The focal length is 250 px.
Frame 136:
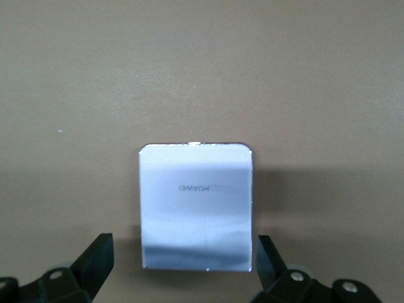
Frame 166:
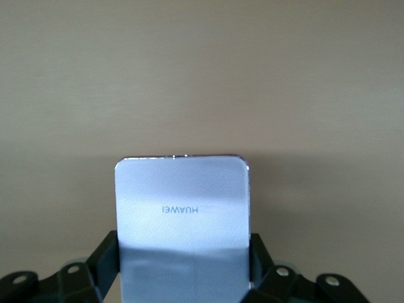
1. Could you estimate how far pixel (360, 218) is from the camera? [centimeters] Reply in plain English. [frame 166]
23.8cm, roughly.
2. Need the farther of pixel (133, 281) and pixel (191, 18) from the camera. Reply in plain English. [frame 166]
That would be pixel (191, 18).
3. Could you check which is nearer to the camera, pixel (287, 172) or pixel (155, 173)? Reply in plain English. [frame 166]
Pretty sure it's pixel (155, 173).
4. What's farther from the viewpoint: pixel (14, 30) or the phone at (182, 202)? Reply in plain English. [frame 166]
It's pixel (14, 30).
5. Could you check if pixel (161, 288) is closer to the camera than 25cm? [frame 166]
yes
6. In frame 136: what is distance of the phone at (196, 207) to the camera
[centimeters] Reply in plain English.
Around 15.8cm.
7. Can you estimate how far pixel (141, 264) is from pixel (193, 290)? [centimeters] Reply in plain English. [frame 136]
Estimated: 4.2cm.
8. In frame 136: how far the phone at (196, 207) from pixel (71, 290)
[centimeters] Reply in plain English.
That's roughly 8.1cm.
